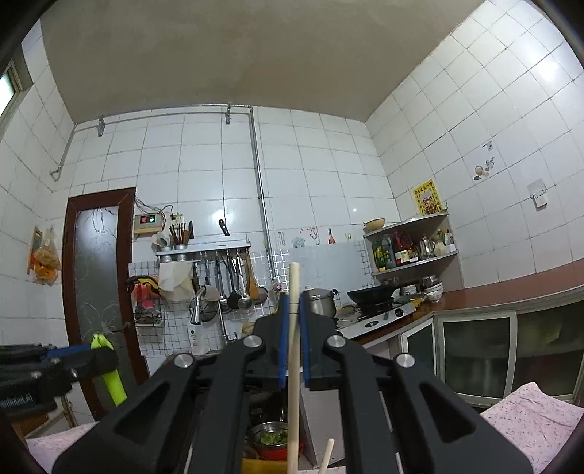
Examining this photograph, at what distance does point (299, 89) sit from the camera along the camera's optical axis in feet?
5.554

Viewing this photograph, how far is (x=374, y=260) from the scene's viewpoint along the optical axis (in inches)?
68.77

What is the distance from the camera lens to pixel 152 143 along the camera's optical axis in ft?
4.575

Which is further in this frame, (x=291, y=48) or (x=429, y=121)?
(x=429, y=121)

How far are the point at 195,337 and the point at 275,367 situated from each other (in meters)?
1.290

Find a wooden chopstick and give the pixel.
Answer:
(293, 365)

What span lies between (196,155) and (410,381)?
1.757m

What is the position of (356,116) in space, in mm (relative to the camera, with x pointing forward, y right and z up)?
(2168, 717, 1377)

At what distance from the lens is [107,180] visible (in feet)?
3.937

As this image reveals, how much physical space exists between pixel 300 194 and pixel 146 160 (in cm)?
123.1

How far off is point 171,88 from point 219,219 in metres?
1.202

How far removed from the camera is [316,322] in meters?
0.088

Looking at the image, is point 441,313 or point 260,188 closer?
point 441,313

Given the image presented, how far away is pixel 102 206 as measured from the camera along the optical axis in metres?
1.159

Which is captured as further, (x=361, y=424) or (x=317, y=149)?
(x=317, y=149)

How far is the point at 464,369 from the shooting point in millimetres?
857

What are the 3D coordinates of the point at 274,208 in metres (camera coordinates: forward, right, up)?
(1.588, -0.127, 0.223)

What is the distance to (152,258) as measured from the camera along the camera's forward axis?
120.9 cm
